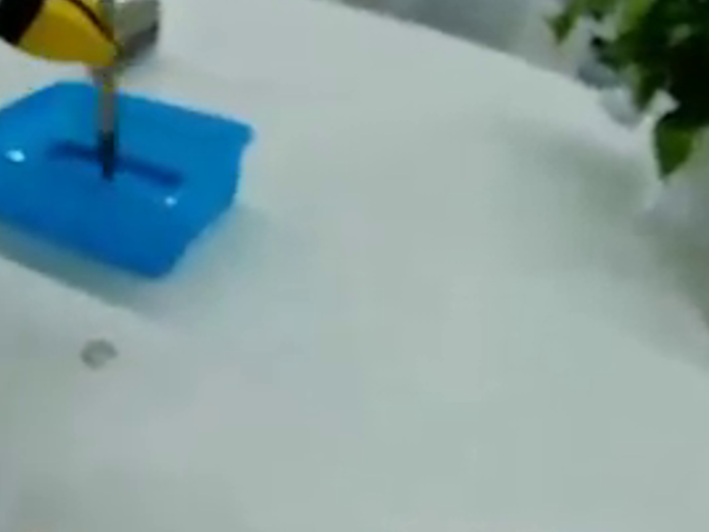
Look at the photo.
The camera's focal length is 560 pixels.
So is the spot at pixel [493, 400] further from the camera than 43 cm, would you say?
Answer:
Nope.
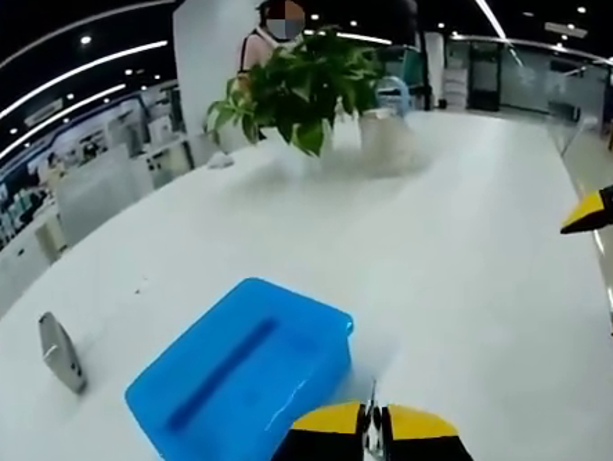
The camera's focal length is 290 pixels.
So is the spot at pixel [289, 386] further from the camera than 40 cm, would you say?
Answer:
Nope.
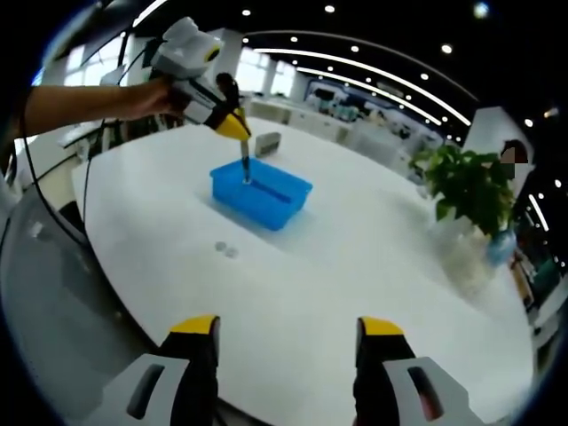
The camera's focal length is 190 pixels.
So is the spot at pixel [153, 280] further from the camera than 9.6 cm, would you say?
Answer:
Yep.
